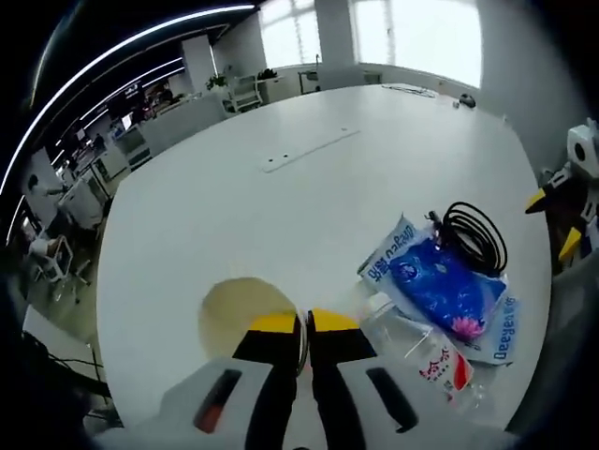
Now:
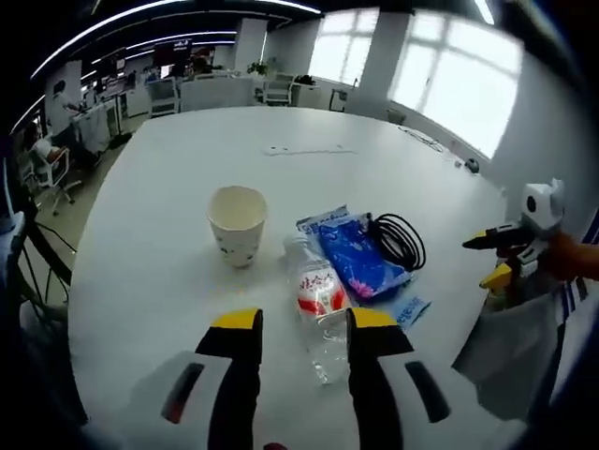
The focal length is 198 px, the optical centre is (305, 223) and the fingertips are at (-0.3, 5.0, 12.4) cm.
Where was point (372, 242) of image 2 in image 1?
[451, 253]
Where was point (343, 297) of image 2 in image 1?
[463, 364]
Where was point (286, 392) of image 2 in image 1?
out of view
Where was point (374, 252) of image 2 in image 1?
[459, 266]
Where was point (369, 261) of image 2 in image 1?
[459, 283]
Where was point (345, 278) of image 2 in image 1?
[447, 325]
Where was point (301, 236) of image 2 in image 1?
[385, 298]
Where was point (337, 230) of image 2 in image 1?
[410, 257]
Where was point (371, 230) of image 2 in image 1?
[444, 236]
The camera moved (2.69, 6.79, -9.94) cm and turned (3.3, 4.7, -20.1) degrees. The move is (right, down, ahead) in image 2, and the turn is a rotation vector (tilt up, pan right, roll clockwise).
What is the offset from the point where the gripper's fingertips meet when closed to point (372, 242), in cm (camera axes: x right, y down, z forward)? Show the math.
Same point in image 1: (451, 253)
Lens distortion: too large to triangulate
Depth by eye ≈ 28.1 cm
Right of the camera ≈ 9.8 cm
Down from the camera ≈ 2.8 cm
Offset = (right, down, depth) - fingertips = (9.8, 2.8, 28.1) - (-0.3, 5.0, 12.4) = (10.1, -2.2, 15.7) cm
Between the fingers? no
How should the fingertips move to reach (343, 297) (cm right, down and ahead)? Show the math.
Same point in image 1: (463, 364)
Lens distortion: too large to triangulate
Depth by eye ≈ 17.4 cm
Right of the camera ≈ 3.5 cm
Down from the camera ≈ 6.9 cm
Offset = (right, down, depth) - fingertips = (3.5, 6.9, 17.4) - (-0.3, 5.0, 12.4) = (3.8, 1.9, 5.0) cm
Between the fingers? no
